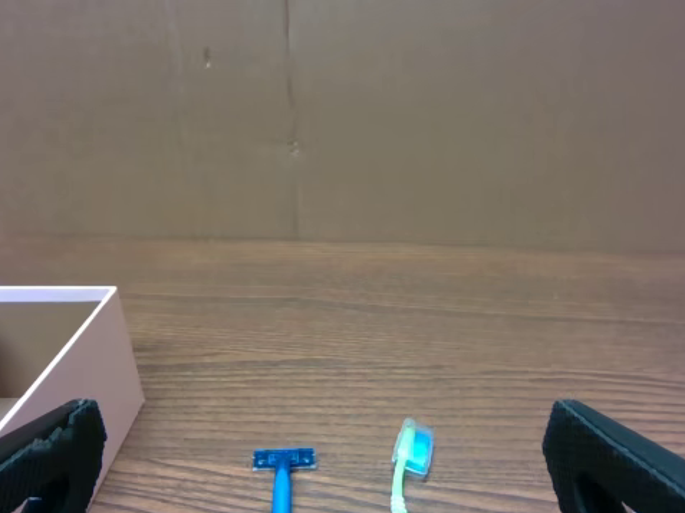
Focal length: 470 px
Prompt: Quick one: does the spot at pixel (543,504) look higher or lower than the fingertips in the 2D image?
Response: lower

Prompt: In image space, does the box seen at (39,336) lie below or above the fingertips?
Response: above

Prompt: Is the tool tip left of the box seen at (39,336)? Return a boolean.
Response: false

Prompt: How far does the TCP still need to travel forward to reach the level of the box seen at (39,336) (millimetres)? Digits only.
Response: 209

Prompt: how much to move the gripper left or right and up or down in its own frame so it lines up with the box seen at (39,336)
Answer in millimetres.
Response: left 204 and down 122

